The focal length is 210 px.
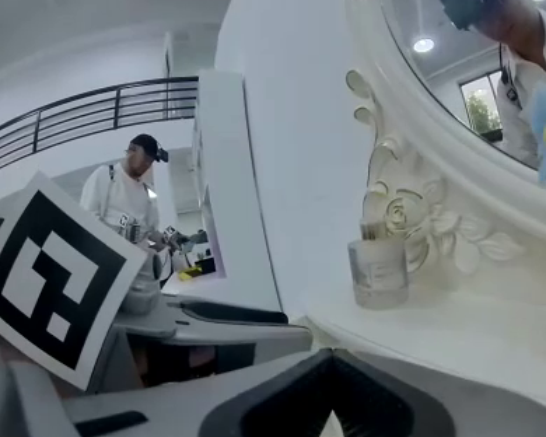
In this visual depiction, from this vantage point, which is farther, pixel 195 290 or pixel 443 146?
pixel 195 290

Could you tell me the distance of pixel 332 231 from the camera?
1.628 ft

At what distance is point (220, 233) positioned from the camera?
1099mm

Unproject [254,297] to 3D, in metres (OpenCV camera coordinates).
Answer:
(-0.114, 0.419, 1.112)

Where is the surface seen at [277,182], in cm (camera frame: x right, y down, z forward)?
(1.7, -14.0, 84.8)

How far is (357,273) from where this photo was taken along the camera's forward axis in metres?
0.215

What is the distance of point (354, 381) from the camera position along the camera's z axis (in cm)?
6.9

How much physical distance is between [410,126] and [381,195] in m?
0.103

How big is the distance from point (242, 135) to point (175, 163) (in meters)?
3.063

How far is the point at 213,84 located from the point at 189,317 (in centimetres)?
136.3

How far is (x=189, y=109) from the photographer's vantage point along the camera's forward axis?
3565 mm

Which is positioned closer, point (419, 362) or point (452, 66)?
point (419, 362)

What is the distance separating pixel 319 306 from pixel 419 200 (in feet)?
0.605

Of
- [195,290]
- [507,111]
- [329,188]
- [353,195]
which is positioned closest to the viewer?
[507,111]

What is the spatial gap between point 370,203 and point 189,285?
1.117 meters

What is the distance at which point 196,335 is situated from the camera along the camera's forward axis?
10.4cm

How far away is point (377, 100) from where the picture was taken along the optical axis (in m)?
0.251

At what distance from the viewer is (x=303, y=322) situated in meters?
0.274

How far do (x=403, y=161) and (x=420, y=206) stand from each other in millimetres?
62

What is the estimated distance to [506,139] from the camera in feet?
0.426

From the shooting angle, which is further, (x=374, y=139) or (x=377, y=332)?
(x=374, y=139)

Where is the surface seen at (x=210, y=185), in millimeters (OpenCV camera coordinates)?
(-316, -167, 1111)

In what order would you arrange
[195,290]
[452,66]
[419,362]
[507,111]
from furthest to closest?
[195,290], [452,66], [507,111], [419,362]
